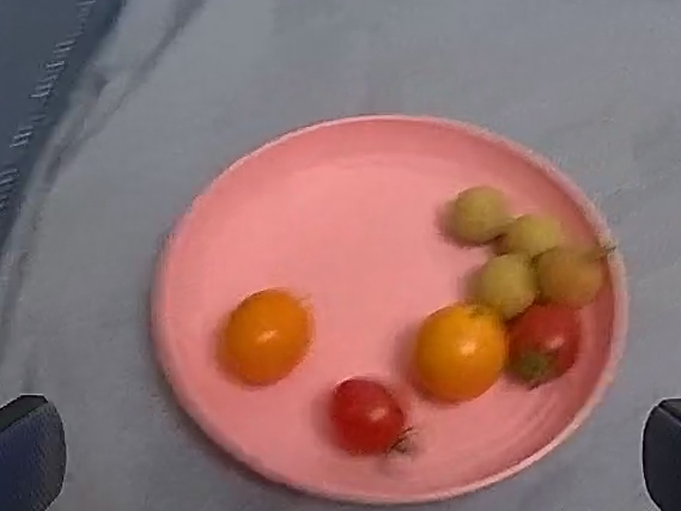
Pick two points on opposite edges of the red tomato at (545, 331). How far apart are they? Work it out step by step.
True size ~ 3.3 cm
Edges: (545, 303), (545, 382)
Apparent size = 382 - 303 = 79 px
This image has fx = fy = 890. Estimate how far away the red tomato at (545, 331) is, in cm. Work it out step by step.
Depth = focal length * true size / apparent size = 890 * 3.3 / 79 = 37.2 cm
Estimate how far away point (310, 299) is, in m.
0.393
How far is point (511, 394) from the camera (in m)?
0.360
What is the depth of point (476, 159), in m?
0.428
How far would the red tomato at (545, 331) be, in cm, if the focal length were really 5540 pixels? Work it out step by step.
Depth = focal length * true size / apparent size = 5540 * 3.3 / 79 = 231.4 cm
